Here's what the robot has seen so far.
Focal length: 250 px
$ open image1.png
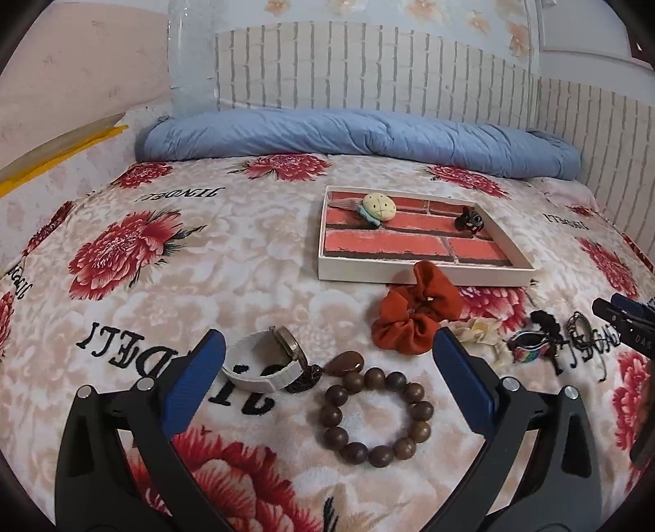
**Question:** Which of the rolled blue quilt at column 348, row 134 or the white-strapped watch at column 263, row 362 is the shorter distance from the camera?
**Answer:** The white-strapped watch

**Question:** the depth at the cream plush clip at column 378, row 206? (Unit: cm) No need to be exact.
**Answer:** Approx. 41 cm

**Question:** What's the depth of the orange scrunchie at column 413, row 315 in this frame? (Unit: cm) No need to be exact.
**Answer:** Approx. 24 cm

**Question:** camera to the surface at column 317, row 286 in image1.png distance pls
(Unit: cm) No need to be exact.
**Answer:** Approx. 30 cm

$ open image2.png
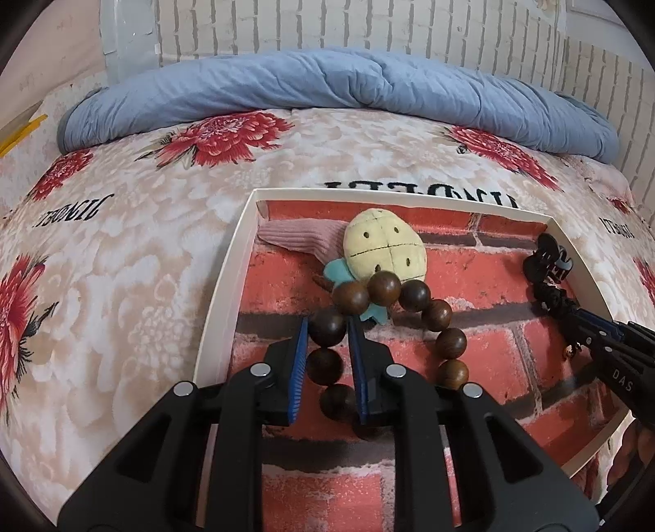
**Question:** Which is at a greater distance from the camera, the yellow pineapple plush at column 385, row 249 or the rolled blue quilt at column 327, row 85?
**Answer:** The rolled blue quilt

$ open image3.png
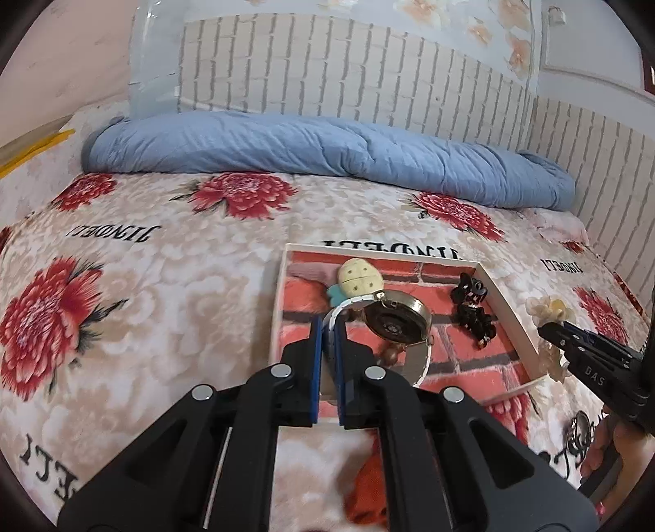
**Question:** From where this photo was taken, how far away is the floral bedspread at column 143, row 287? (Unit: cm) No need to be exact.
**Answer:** Approx. 28 cm

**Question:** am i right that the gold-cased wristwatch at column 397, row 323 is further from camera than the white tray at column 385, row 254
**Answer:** No

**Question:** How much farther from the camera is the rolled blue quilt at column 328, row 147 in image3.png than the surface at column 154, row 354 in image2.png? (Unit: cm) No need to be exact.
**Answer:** 53 cm

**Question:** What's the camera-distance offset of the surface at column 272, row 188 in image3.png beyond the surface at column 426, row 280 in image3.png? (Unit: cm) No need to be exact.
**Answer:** Approx. 21 cm

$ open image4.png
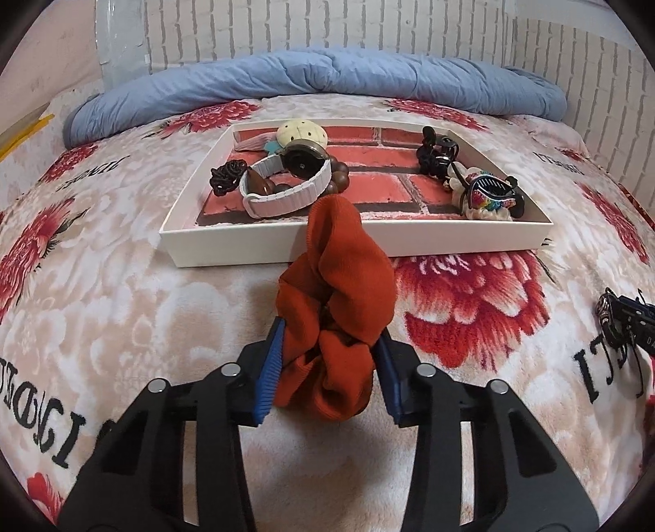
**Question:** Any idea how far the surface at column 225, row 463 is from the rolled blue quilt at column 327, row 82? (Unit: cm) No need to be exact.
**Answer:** Approx. 76 cm

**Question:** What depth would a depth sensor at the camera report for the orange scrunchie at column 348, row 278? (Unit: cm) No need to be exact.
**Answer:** Approx. 10 cm

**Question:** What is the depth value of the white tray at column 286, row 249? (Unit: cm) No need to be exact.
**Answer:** Approx. 16 cm

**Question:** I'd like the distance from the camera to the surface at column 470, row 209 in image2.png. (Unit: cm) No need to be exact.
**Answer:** Approx. 21 cm

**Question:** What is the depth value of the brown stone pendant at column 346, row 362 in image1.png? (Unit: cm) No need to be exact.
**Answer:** Approx. 22 cm

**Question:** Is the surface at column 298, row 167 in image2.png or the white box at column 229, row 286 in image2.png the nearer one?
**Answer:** The white box at column 229, row 286 in image2.png

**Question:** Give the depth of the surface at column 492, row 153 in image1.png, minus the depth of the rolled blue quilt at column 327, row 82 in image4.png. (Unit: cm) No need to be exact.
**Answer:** 18 cm

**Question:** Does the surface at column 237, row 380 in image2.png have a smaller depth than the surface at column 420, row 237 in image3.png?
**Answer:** Yes

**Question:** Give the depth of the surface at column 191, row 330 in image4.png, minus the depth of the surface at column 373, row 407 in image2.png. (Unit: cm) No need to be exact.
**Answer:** 7 cm

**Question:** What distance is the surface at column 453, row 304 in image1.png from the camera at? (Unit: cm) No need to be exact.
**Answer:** Approx. 22 cm

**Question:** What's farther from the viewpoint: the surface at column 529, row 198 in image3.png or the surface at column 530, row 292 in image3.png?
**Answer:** The surface at column 529, row 198 in image3.png

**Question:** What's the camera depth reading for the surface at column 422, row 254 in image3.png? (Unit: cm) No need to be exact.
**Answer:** Approx. 44 cm

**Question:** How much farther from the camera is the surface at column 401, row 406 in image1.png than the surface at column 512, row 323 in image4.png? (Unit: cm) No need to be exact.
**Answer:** 5 cm

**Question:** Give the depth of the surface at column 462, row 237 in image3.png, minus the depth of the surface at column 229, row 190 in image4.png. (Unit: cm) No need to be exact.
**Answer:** 32 cm

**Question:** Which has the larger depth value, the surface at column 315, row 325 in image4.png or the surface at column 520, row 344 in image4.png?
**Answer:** The surface at column 520, row 344 in image4.png

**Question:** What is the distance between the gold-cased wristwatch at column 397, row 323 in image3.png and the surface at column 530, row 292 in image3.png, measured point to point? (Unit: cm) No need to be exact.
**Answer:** Approx. 44 cm

